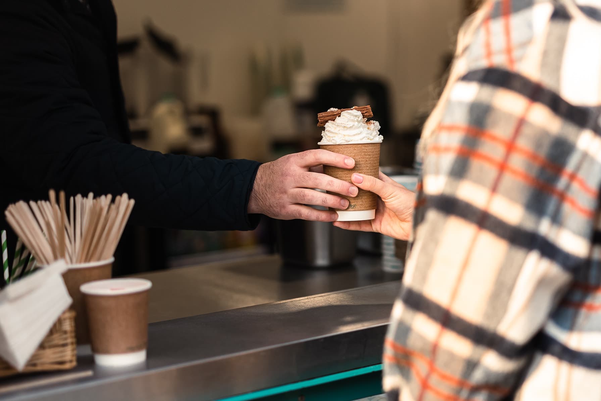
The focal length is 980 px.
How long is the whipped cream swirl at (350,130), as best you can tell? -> ~0.076 m
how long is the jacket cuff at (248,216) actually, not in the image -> ~0.097 m
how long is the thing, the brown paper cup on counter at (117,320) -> ~0.094 m
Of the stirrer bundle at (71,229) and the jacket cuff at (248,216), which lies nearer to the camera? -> the stirrer bundle
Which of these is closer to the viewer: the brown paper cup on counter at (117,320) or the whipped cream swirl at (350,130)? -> the brown paper cup on counter
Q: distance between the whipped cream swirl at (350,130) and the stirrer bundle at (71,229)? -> ~0.396 m
